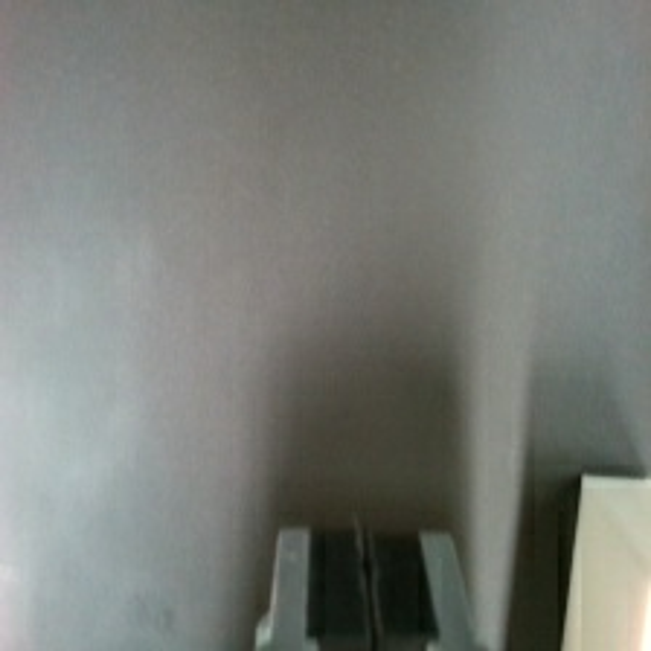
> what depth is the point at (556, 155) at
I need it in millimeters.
About 120 mm.
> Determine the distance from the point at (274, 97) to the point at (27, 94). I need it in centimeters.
About 6.2 cm.
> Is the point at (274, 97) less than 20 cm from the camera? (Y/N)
Y.
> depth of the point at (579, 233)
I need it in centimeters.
About 12.3 cm.
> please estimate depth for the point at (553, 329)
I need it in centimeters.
About 12.7 cm.
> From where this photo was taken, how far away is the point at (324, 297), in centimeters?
About 12.4 cm.
